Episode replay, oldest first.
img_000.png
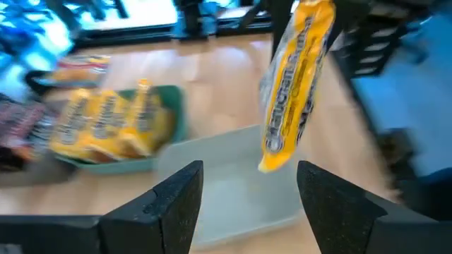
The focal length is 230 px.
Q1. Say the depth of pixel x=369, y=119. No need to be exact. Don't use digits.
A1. seventeen inches

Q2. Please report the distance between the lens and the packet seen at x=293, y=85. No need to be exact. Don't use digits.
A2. seven inches

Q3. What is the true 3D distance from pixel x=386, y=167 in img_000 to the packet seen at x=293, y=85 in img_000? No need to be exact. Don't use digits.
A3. twelve inches

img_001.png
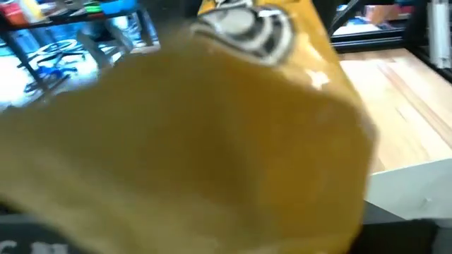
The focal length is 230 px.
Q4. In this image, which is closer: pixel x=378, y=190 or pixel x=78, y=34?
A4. pixel x=378, y=190

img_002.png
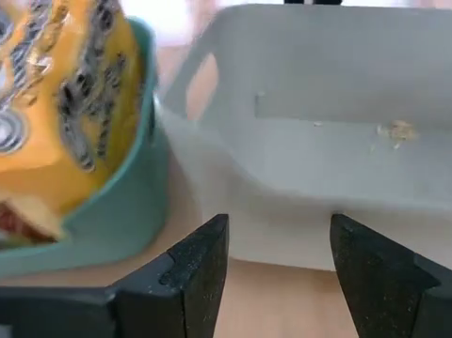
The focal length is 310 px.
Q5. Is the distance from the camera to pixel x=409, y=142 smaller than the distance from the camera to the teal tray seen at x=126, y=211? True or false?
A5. false

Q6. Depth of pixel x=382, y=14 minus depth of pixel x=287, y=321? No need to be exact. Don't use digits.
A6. one inch

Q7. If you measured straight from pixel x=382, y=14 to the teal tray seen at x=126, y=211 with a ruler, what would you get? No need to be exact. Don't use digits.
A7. seven inches

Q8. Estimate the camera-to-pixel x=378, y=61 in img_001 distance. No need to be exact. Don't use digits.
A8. twenty inches

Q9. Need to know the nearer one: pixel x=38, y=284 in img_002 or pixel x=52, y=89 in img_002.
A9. pixel x=52, y=89 in img_002

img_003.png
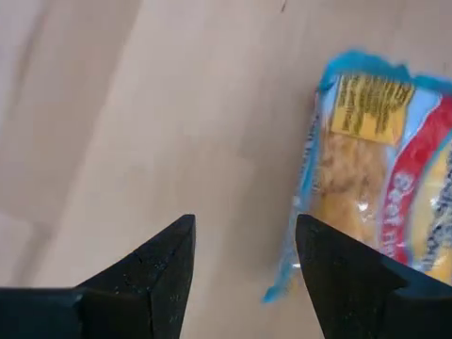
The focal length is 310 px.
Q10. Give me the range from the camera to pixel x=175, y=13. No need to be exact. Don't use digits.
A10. seven inches

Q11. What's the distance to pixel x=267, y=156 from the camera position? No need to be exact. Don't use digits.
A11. seven inches

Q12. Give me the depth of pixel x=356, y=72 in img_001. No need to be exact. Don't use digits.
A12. nineteen inches

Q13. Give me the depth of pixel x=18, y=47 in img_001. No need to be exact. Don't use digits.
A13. ninety-five inches

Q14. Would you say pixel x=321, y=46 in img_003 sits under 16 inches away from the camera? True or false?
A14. true

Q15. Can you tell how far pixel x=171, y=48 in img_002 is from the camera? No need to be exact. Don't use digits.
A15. twelve inches

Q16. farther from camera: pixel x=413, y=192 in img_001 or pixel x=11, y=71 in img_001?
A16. pixel x=11, y=71 in img_001

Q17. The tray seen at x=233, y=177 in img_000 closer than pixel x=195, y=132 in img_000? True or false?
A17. true

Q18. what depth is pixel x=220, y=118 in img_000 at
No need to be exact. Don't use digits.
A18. eighteen inches

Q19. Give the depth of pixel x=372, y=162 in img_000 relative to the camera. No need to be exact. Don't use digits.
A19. fifteen inches

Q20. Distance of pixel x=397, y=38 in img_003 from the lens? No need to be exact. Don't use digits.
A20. seven inches

